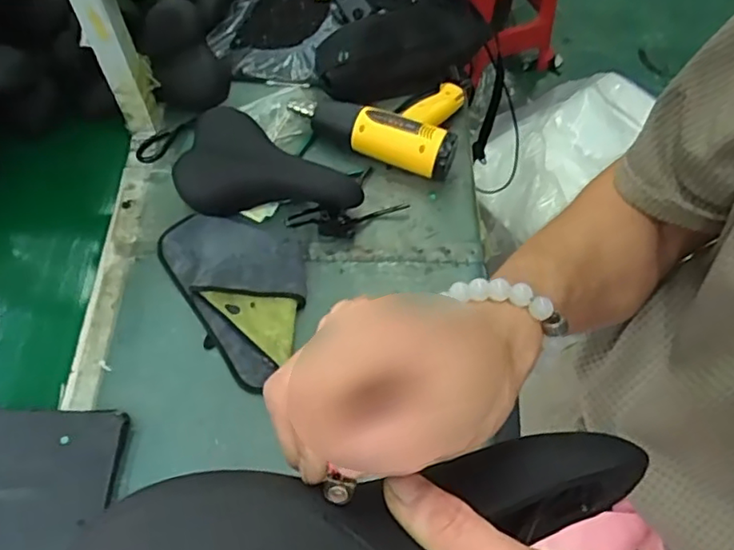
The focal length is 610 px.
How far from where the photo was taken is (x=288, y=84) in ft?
3.40

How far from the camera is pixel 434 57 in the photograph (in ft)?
3.26

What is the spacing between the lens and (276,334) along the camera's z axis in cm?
79.0

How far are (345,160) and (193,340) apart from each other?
0.36 metres

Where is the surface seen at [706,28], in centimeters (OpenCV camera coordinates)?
(130.4, -94.8, 232.7)

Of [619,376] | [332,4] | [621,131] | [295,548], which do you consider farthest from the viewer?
[621,131]

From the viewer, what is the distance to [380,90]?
1003 millimetres

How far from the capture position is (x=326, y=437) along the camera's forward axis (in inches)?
8.85

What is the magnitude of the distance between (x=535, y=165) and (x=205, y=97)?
2.325 feet

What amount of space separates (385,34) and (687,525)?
85.5 cm

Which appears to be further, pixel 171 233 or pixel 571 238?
pixel 171 233

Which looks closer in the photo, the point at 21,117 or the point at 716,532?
the point at 716,532

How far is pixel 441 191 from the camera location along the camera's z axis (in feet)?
3.04

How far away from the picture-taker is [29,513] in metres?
0.68

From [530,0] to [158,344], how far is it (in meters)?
2.00

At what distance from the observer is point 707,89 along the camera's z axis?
358 mm

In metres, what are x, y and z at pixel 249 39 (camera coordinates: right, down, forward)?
(-0.206, -0.414, 1.065)

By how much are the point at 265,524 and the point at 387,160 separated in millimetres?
781

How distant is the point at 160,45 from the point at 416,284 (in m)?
0.54

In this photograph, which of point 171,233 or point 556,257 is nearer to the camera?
point 556,257

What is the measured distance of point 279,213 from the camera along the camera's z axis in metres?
0.90

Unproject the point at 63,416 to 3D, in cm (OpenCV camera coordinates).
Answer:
(-35.9, 16.8, 71.8)

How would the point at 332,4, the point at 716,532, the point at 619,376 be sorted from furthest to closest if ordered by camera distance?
the point at 332,4 > the point at 619,376 > the point at 716,532
